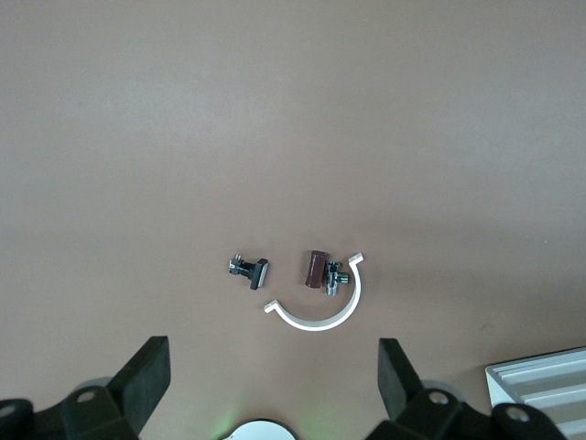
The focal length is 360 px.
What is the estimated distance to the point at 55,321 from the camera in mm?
670

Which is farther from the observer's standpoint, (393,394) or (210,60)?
(210,60)

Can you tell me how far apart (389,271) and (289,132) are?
30.1 centimetres

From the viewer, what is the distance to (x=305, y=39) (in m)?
0.572

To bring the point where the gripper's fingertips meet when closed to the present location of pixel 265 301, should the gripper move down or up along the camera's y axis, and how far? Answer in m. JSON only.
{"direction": "down", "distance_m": 0.079}

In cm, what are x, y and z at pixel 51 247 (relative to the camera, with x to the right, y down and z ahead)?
(-44.7, 4.2, 64.4)

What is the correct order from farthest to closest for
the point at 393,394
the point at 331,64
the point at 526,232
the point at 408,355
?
the point at 408,355 → the point at 526,232 → the point at 331,64 → the point at 393,394

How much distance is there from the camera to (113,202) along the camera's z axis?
2.056ft

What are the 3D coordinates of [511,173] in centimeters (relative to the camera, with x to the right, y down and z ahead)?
(36.8, -8.6, 60.1)

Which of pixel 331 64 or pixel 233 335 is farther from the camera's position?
pixel 233 335

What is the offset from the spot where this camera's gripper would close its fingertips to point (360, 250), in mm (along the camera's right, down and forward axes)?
(125, -15, 467)

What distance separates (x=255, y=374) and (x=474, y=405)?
427mm

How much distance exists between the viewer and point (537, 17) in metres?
0.557

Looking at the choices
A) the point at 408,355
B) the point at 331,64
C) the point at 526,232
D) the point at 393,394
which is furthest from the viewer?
the point at 408,355

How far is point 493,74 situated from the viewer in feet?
1.882

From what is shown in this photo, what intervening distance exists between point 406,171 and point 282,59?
11.00 inches

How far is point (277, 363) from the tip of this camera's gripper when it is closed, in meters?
0.549

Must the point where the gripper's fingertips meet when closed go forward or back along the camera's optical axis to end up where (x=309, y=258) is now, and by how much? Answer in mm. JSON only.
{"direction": "forward", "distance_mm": 471}

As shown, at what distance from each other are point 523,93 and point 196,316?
2.249ft

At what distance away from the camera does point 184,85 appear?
0.589 m

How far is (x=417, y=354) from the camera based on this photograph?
26.12 inches

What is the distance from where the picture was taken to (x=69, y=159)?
0.615 metres

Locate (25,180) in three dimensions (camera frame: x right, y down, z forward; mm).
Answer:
(-480, -78, 623)

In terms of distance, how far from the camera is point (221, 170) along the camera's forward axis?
0.612 m

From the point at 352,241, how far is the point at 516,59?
1.303 feet

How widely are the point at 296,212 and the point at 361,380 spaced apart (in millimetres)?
348
